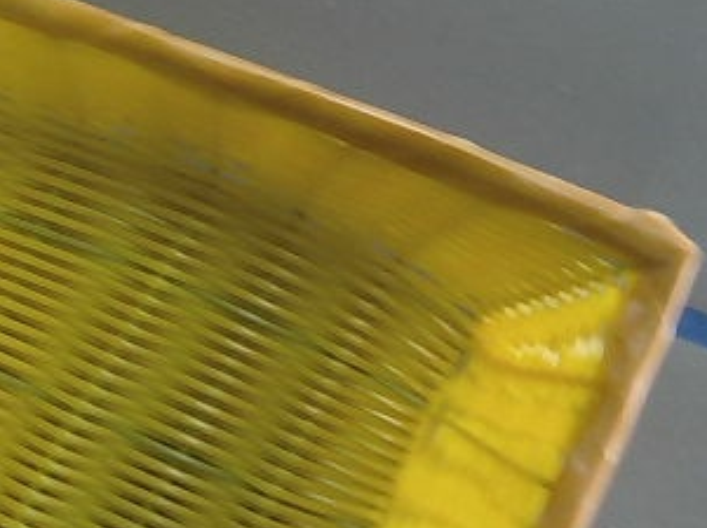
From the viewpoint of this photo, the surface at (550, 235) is 299 millimetres away.
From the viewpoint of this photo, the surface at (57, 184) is 341 millimetres away.
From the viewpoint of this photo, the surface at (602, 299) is 301 millimetres away.
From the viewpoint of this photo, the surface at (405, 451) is 348 millimetres away.
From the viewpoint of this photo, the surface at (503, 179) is 287 millimetres away.
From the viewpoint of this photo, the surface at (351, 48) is 350 millimetres away.
